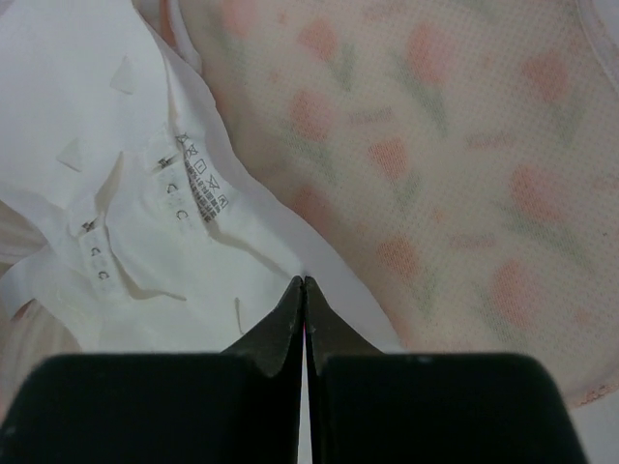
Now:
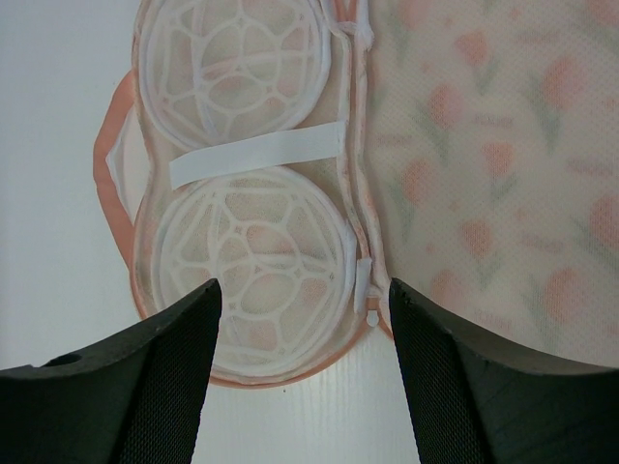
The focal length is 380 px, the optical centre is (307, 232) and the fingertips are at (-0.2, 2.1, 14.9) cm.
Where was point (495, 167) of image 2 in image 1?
[391, 169]
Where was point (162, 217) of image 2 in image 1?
out of view
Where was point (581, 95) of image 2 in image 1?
[454, 61]
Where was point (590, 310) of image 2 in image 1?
[550, 301]
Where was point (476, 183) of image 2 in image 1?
[376, 194]
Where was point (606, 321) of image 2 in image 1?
[571, 309]
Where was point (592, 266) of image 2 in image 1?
[533, 250]
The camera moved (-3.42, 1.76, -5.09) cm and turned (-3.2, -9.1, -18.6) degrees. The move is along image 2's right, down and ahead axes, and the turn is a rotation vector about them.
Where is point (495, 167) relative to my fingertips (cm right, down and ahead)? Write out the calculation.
Match in image 1: (391, 169)
Lens distortion: small
With the camera's turn undone = (391, 169) rotated by (3.2, 9.1, 18.6) degrees = (478, 186)
Disparity in y = 186 − 167 = 19 px
Pixels from centre = 186 − 232 = -46 px
Depth = (focal length × move down − pixels from centre × move ahead) ÷ disparity = (380 × 1.76 − (-46) × (-5.09)) ÷ 19 = (668.8 − 234.14) ÷ 19 = 434.66 ÷ 19 = 22.9 cm
Right of the camera ≈ 11.5 cm
Down from the camera ≈ -4.0 cm
Offset = (right, down, depth) − fingertips = (11.5, -4.0, 22.9) − (-0.2, 2.1, 14.9) = (11.7, -6.1, 8.0) cm
Would closing now pinch that exact spot? no
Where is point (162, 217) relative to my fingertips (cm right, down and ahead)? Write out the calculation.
Match in image 1: out of view, so can't triangulate
Depth ≈ 28.1 cm
Right of the camera = (x − centre x) × depth ÷ focal length = (162 − 307) × 28.1 ÷ 380 = -10.7 cm
Down from the camera = (y − centre y) × depth ÷ focal length = (217 − 232) × 28.1 ÷ 380 = -1.1 cm
Offset = (right, down, depth) − fingertips = (-10.7, -1.1, 28.1) − (-0.2, 2.1, 14.9) = (-10.5, -3.2, 13.2) cm
Would closing now pinch that exact spot? no
